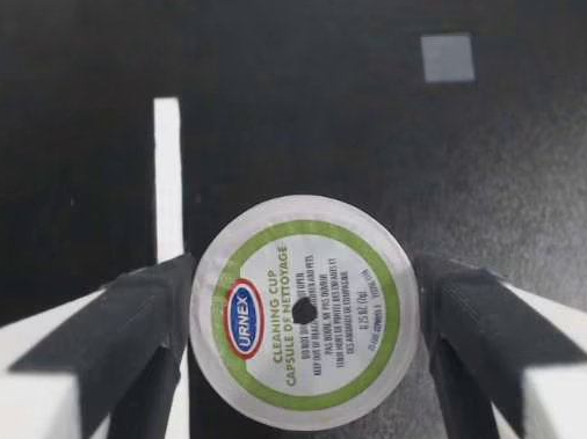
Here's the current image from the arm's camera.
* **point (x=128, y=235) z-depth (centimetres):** 26.7
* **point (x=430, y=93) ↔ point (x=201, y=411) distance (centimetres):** 14.4
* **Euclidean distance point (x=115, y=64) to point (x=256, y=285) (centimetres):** 17.8
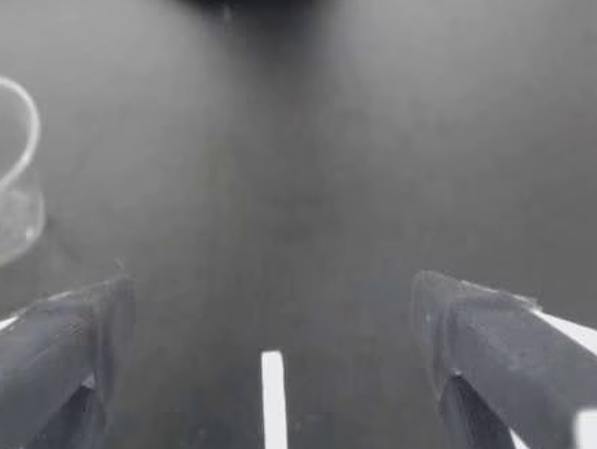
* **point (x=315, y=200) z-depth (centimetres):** 48.2
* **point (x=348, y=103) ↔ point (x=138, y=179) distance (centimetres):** 13.1
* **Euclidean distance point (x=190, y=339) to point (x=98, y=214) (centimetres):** 9.9
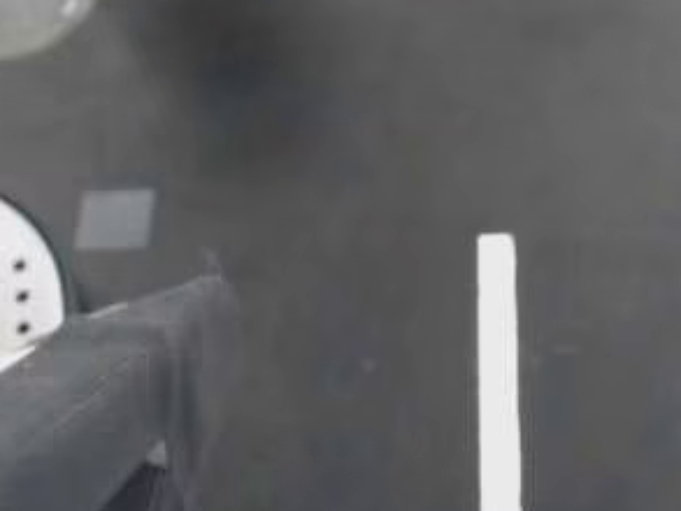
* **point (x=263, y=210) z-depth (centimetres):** 42.2
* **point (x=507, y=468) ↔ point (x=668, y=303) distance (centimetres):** 6.4
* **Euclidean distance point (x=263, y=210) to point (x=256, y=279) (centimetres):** 2.3
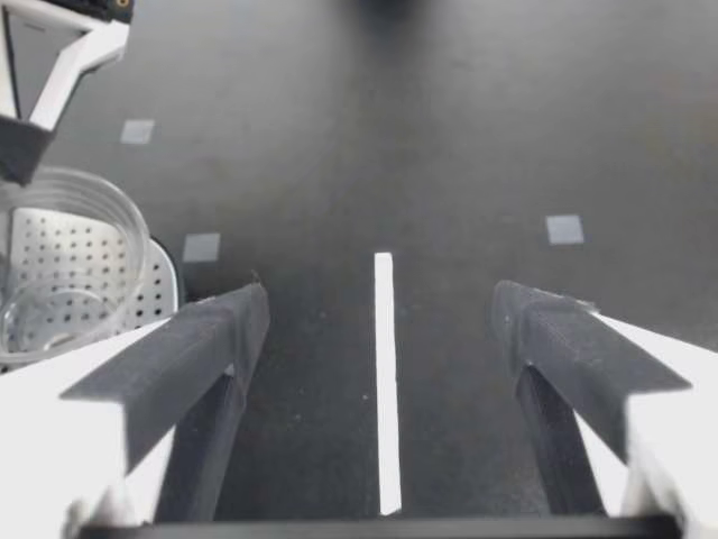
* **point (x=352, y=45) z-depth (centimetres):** 50.8
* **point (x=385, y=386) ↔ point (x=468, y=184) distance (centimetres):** 14.0
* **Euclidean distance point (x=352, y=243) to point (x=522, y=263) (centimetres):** 9.9
